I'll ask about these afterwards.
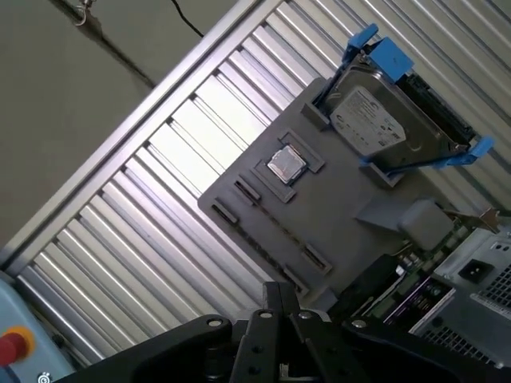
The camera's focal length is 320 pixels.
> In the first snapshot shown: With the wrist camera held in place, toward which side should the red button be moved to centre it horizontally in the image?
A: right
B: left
A
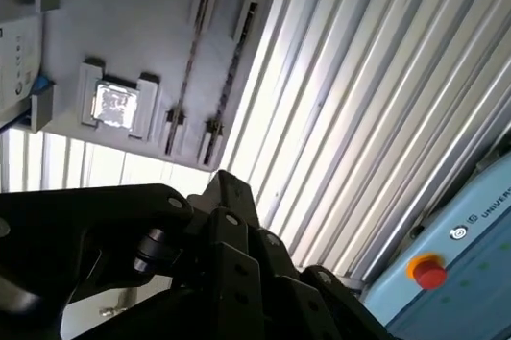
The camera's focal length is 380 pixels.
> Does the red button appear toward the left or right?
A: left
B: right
B
